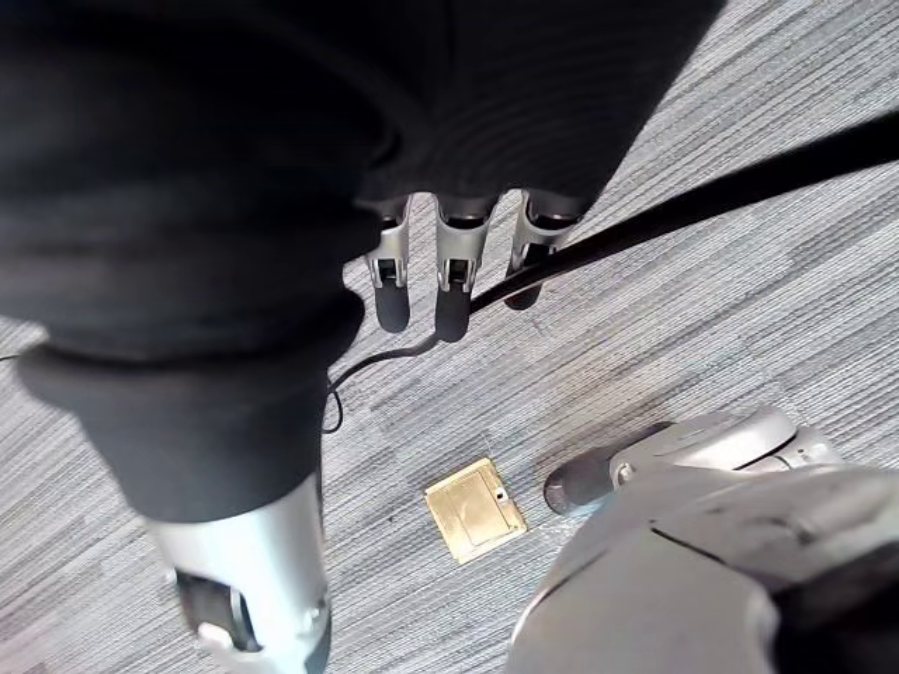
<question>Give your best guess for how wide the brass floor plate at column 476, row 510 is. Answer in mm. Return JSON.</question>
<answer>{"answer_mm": 111}</answer>
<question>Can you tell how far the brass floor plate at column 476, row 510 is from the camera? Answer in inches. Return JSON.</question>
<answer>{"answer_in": 23.0}</answer>
